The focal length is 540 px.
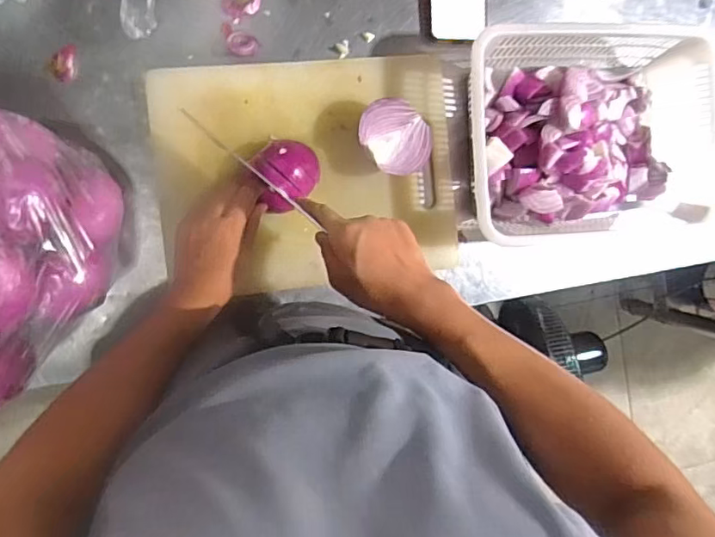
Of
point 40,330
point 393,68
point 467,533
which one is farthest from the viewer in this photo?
point 393,68

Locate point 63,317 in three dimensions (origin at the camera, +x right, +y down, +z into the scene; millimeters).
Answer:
(-280, 46, 509)

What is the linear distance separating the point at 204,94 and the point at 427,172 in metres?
0.29

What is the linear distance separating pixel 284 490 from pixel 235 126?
0.47 m

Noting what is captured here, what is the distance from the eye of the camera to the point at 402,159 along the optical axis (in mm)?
633

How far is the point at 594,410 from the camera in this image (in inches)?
17.33

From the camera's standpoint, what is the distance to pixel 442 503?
0.27m

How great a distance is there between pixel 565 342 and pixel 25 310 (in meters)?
1.07

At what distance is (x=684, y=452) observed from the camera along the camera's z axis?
1.75 m

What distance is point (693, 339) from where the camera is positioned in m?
1.65

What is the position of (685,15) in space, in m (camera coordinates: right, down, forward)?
(0.453, -0.351, 0.736)

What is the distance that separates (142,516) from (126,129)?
1.616ft

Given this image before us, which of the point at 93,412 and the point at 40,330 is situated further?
the point at 40,330

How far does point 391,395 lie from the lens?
1.152 feet

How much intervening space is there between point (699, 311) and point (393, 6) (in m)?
1.24

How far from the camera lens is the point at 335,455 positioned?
0.30 meters

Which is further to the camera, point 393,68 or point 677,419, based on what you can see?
point 677,419

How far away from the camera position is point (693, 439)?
1.75 meters

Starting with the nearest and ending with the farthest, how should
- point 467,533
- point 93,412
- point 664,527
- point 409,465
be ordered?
point 467,533 < point 409,465 < point 664,527 < point 93,412

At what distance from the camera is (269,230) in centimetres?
64.5

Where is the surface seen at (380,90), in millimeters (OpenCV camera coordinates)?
(28, -221, 655)

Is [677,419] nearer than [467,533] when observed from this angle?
No

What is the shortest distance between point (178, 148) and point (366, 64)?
25.0 cm
